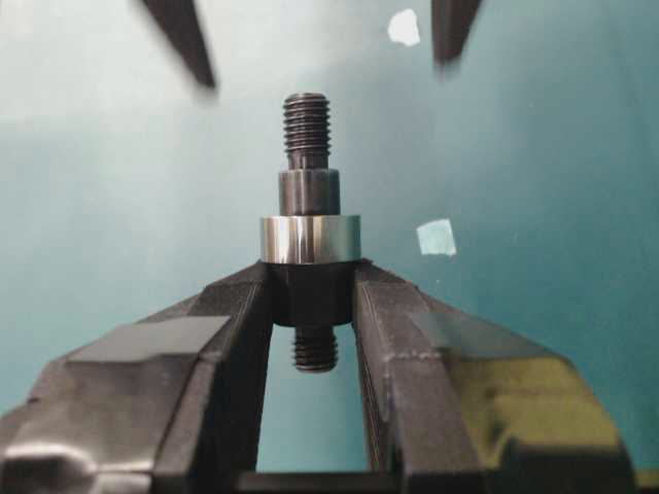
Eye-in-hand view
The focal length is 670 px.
The silvery washer at column 309, row 238 lies at roughly 5.4 inches from the camera.
Pixel column 410, row 319 lies at roughly 4.2 inches from the camera.
The shaft at column 307, row 129 lies at roughly 5.7 inches from the camera.
Pixel column 397, row 70 lies at roughly 10.3 inches from the camera.
Pixel column 623, row 290 lies at roughly 8.4 inches from the camera.
